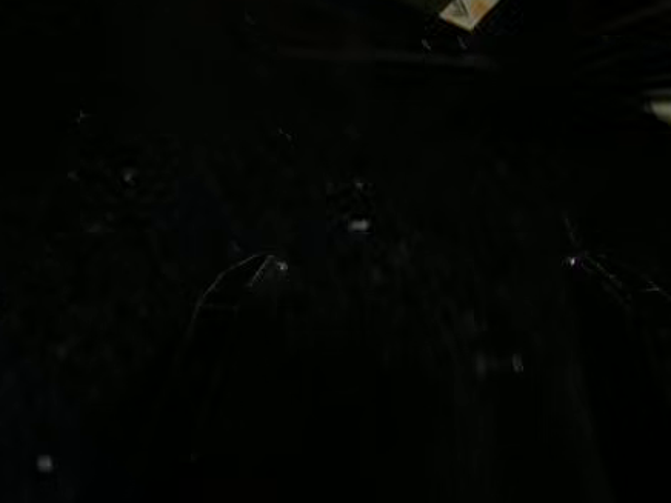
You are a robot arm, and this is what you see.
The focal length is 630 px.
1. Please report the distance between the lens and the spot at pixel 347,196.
7.3 in
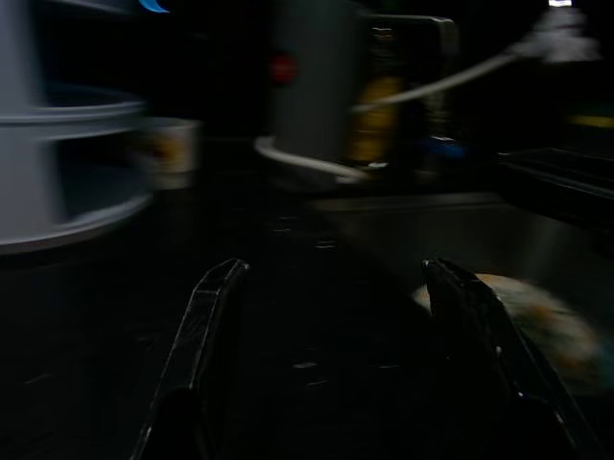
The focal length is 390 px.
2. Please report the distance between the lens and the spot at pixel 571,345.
15.2 in
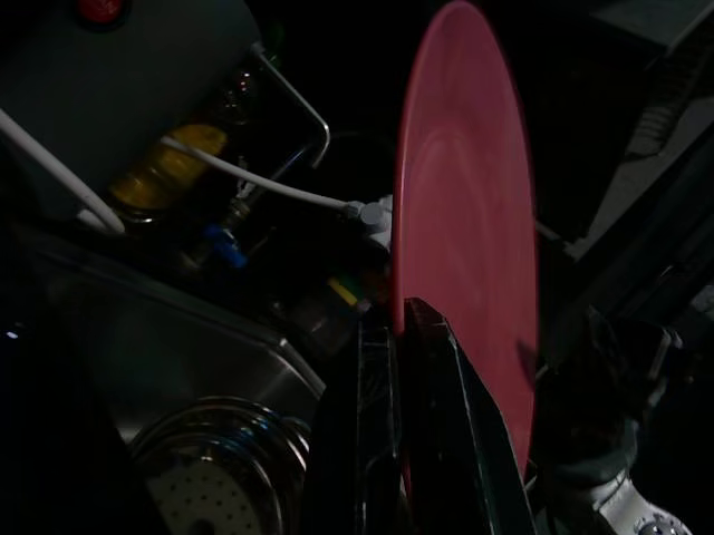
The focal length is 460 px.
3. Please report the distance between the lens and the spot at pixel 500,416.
2.8 in
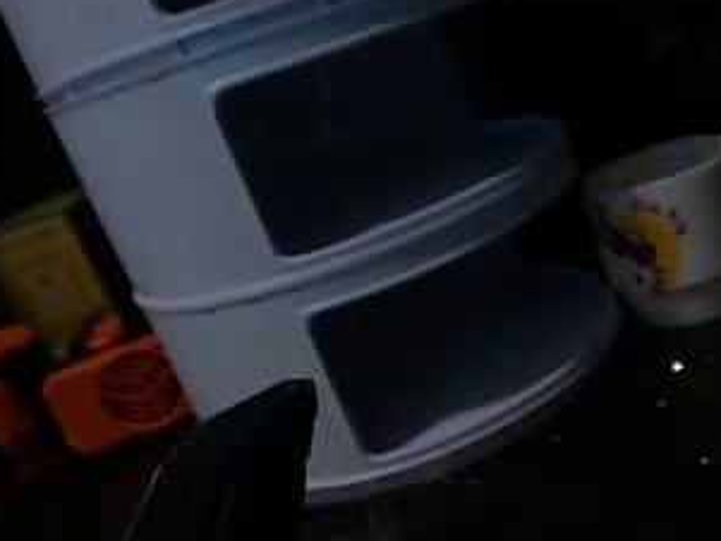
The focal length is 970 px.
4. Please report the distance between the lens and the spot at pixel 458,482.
16.8 in
